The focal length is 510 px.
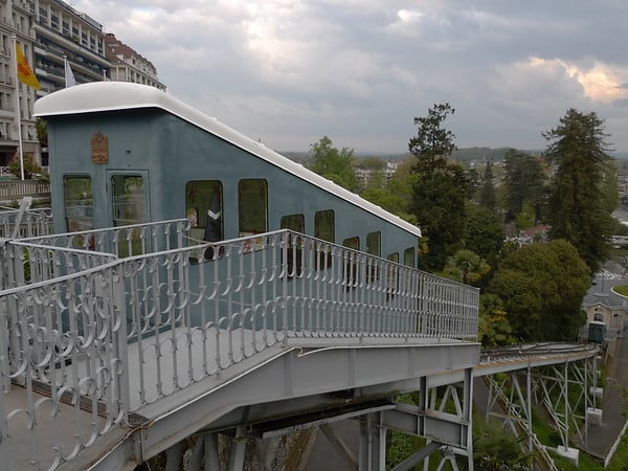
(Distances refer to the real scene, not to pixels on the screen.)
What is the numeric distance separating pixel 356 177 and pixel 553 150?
19.2m

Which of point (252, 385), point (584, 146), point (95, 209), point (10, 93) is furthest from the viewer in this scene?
point (10, 93)

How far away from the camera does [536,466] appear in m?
18.7

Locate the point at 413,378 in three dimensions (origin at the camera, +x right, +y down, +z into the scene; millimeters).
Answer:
(1787, 2545, 8942)

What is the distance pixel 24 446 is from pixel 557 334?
37276mm

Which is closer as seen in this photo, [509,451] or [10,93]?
[509,451]

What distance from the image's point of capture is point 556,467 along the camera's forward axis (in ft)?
64.3

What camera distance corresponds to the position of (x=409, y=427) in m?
9.86

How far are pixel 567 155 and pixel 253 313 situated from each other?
42034 mm

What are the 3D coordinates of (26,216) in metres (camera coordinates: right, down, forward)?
(-5.02, -0.34, 9.21)

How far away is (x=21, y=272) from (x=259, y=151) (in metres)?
3.19

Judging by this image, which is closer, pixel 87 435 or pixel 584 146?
pixel 87 435

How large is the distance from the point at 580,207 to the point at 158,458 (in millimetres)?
38005

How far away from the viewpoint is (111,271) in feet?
11.6

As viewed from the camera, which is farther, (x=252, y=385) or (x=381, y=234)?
(x=381, y=234)

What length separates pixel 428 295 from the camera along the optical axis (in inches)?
360

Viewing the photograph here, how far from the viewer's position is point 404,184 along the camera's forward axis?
42868 millimetres

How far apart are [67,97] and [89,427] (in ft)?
14.5

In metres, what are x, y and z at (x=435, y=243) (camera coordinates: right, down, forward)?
(8.85, 0.57, 36.23)

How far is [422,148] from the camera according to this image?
37.6 meters

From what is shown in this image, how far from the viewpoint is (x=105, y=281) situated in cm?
350

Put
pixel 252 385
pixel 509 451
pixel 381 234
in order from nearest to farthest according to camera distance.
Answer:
1. pixel 252 385
2. pixel 381 234
3. pixel 509 451

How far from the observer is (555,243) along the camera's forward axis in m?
33.3
